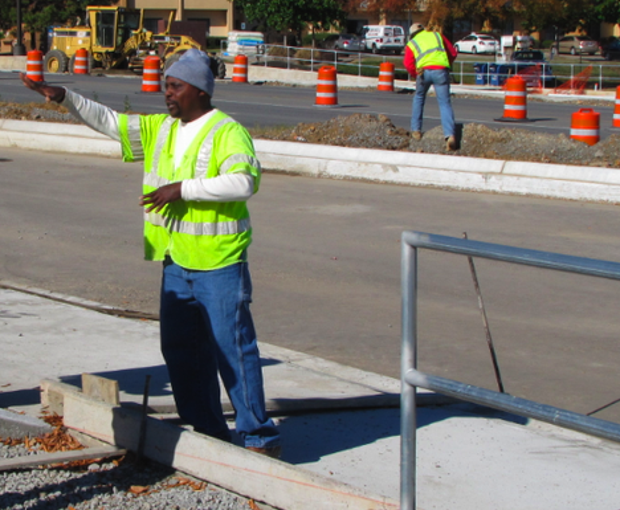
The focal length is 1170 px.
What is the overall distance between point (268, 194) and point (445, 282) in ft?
17.7

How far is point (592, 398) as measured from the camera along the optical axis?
20.7ft

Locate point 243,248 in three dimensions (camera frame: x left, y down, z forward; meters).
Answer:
(0.27, -0.03, 4.76)

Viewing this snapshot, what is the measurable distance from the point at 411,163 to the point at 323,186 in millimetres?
1164

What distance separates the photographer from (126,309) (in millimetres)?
8133

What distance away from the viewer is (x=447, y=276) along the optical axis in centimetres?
946

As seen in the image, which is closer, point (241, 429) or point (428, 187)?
point (241, 429)

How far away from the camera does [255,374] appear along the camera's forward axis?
4802 millimetres

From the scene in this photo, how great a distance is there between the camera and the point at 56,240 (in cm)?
1105

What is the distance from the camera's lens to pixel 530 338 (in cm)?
758

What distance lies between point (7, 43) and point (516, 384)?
2654 inches

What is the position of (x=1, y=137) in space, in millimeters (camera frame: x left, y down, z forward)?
(5070, -1944, 19053)

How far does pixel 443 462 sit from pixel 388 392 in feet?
3.80

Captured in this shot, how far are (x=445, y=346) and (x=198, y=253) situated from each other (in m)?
3.00

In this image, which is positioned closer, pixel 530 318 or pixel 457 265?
pixel 530 318

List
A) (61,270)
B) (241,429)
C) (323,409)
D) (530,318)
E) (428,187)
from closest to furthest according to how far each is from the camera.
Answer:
(241,429) < (323,409) < (530,318) < (61,270) < (428,187)

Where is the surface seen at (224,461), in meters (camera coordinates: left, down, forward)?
(0.34, 0.81, 4.61)

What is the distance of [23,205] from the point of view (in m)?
13.1

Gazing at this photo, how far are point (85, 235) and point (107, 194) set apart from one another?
284 centimetres

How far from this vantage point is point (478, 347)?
7.35m

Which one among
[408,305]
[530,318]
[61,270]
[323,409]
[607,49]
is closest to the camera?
[408,305]

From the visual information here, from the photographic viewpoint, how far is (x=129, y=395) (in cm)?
577

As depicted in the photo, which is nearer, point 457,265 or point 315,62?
point 457,265
